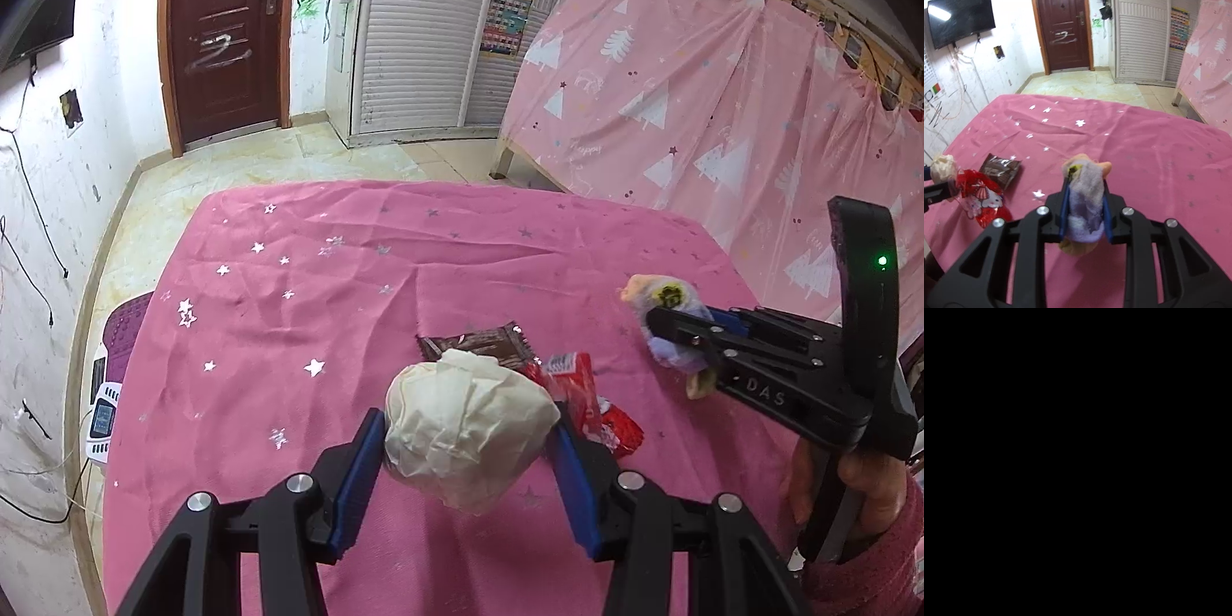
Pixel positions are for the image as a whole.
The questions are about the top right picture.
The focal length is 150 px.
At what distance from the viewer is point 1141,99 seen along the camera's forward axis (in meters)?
1.59

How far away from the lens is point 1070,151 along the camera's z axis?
0.637 ft

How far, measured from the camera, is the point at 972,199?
0.360 ft

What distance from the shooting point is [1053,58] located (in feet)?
7.24

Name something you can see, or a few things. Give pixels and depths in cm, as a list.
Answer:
- brown foil packet (1001,171): 16.9 cm
- red printed wrapper (982,199): 11.7 cm
- pink-covered table (1153,154): 17.5 cm
- soft lilac cloth wad (1087,194): 9.4 cm

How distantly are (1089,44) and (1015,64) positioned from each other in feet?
4.08

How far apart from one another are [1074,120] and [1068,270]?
0.21 meters

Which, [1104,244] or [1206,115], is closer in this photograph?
[1104,244]

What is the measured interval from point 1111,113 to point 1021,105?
195 mm

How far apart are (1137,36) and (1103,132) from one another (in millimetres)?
1970

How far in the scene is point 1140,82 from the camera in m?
1.82

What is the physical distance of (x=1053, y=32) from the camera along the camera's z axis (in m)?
1.81

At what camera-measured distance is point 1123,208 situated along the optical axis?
8.4 cm

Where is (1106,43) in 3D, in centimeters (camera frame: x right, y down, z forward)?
(45.6, -182.5, 187.7)

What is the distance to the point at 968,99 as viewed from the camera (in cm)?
103.1

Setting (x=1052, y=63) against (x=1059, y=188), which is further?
(x=1052, y=63)

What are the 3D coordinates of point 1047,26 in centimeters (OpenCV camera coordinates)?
(-54.3, -213.8, 172.2)
